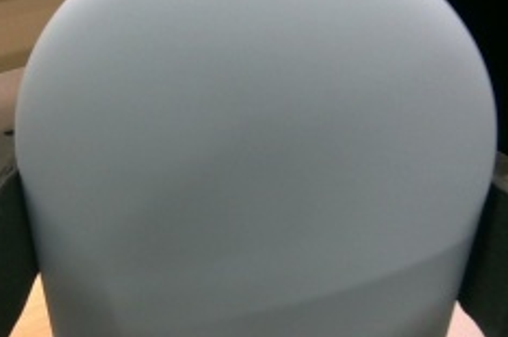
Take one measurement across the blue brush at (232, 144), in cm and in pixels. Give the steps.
Actual size ≈ 7.7 cm
Endpoints: (16, 144), (496, 144)
Apparent size = 496 − 16 = 480 px
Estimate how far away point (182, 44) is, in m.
0.066
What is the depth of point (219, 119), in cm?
6.5
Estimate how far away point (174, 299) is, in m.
0.070
